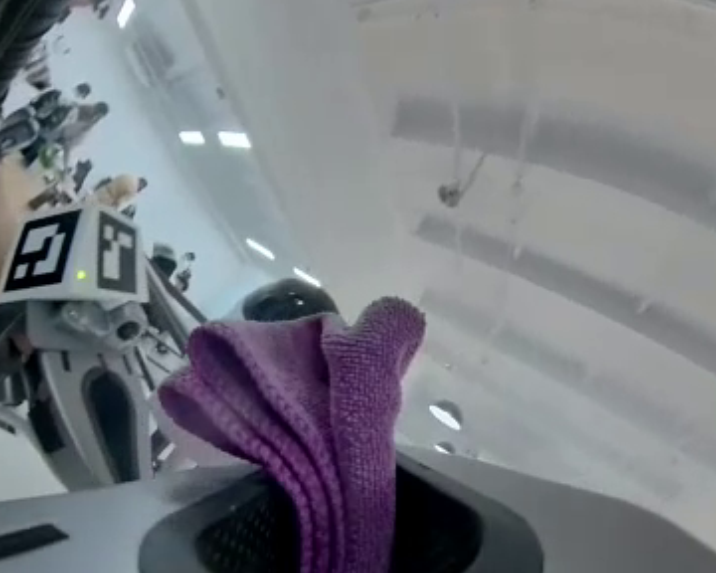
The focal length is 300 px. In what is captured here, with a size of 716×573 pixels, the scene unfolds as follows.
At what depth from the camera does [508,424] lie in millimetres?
5468

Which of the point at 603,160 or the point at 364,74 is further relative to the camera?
the point at 364,74

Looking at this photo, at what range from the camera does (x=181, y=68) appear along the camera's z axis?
4.759 meters

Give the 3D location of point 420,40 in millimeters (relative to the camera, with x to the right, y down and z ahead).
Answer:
(541, -2085, 2139)

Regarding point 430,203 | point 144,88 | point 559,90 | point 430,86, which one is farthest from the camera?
point 144,88

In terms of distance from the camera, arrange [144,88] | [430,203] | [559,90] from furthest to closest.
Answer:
[144,88], [430,203], [559,90]

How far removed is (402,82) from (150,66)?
6396 mm

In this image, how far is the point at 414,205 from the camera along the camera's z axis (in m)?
3.995

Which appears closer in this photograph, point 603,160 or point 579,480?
point 603,160

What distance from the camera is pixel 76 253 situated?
131mm

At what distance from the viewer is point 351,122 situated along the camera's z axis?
118.82 inches

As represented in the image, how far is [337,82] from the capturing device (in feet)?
8.682

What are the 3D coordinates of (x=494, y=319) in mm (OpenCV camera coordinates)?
(2114, 495, 4417)

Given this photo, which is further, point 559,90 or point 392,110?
point 392,110

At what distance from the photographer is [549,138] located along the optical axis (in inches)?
83.28

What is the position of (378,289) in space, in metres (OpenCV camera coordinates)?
(0.353, 0.048, 5.043)

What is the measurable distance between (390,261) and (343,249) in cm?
103.7

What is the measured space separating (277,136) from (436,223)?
2328mm

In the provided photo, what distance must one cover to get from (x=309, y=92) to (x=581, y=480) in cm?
804.6

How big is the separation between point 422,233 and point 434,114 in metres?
1.860

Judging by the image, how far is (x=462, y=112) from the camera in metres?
2.489

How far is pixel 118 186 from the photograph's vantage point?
13.551ft

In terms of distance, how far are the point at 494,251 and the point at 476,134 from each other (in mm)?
1540
